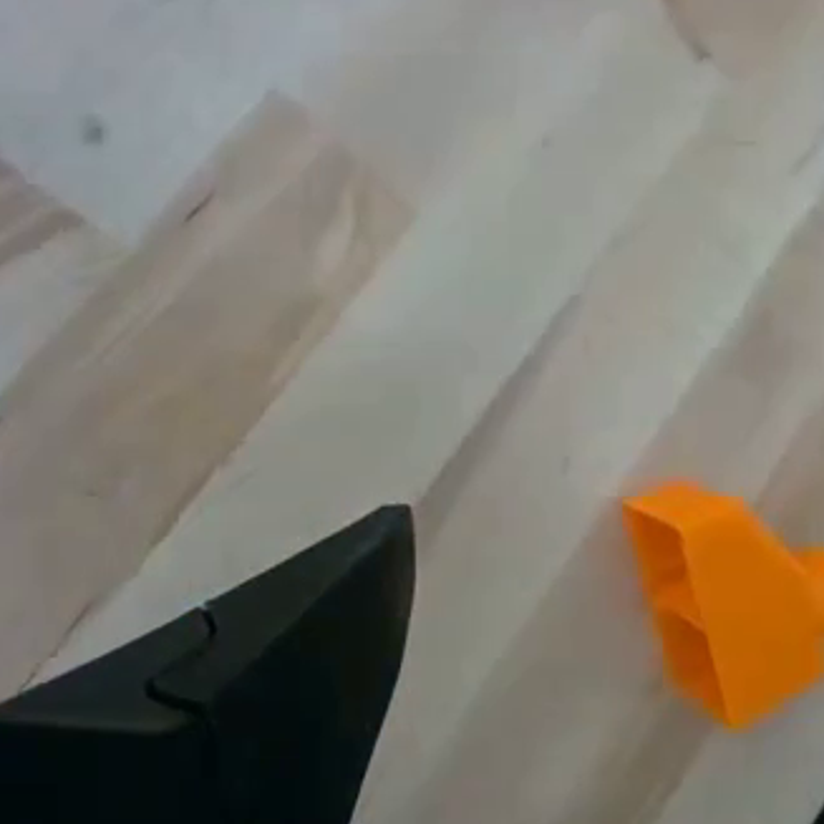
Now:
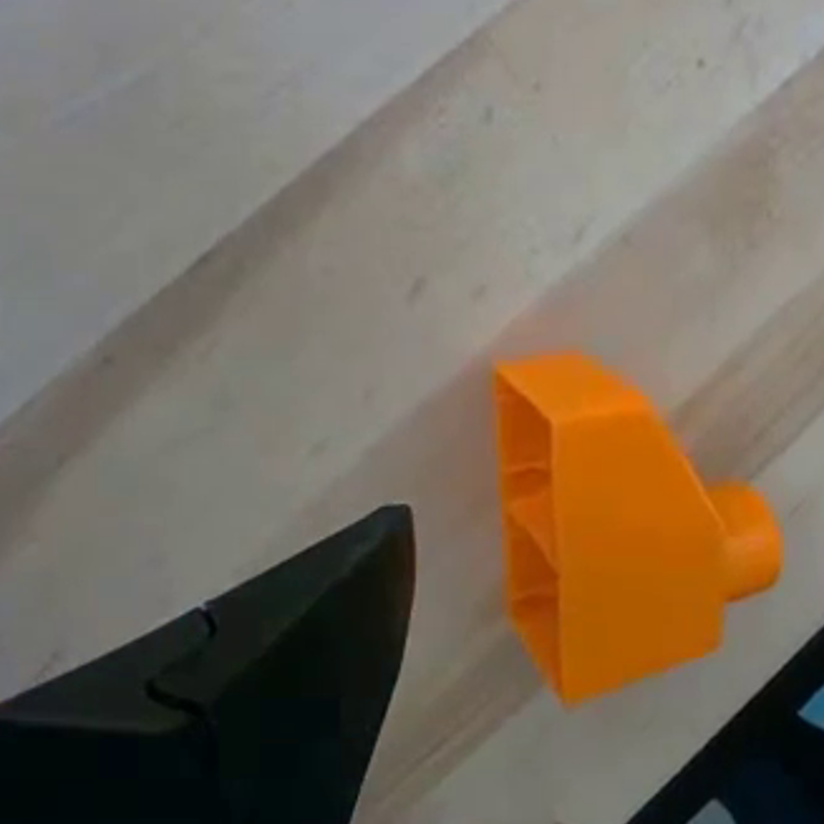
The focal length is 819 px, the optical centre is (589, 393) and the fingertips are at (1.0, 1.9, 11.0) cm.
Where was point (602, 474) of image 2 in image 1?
[721, 560]
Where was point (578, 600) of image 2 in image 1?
[726, 656]
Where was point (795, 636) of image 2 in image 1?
out of view
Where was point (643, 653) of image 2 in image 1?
[779, 681]
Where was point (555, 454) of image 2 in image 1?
[687, 553]
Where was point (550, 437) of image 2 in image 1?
[681, 541]
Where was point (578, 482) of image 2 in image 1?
[706, 569]
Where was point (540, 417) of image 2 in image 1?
[670, 529]
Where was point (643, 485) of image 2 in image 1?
[748, 558]
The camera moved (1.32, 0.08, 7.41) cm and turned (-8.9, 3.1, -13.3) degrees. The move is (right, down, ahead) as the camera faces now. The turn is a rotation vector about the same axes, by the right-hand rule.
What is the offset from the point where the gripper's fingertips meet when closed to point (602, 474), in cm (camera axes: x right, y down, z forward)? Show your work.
In image 1: (721, 560)
Lens distortion: small
Corrected for the turn = (721, 560) rotated by (8.9, -3.1, 13.3) degrees = (648, 451)
Parallax in x = 648 - 602 = 46 px
Pixels from centre = 648 - 589 = 59 px
Depth = (focal length * move right - pixels from centre * move ahead) / parallax = (819 * 1.32 - 59 * 7.41) / 46 = (1081.08 - 437.19) / 46 = 643.89 / 46 = 14.0 cm
Right of the camera = (x - centre x) * depth / focal length = (602 - 589) * 14.0 / 819 = 0.2 cm
Down from the camera = (y - centre y) * depth / focal length = (474 - 393) * 14.0 / 819 = 1.4 cm
Offset = (right, down, depth) - fingertips = (0.2, 1.4, 14.0) - (1.0, 1.9, 11.0) = (-0.8, -0.5, 3.0) cm
Between the fingers? no
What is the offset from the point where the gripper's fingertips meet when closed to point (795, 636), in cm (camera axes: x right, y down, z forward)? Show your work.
In image 1: out of view, so can't triangulate
Estimated depth ≈ 23.5 cm
Right of the camera = (x - centre x) * depth / focal length = (795 - 589) * 23.5 / 819 = 5.9 cm
Down from the camera = (y - centre y) * depth / focal length = (636 - 393) * 23.5 / 819 = 7.0 cm
Offset = (right, down, depth) - fingertips = (5.9, 7.0, 23.5) - (1.0, 1.9, 11.0) = (4.9, 5.1, 12.5) cm
Between the fingers? no
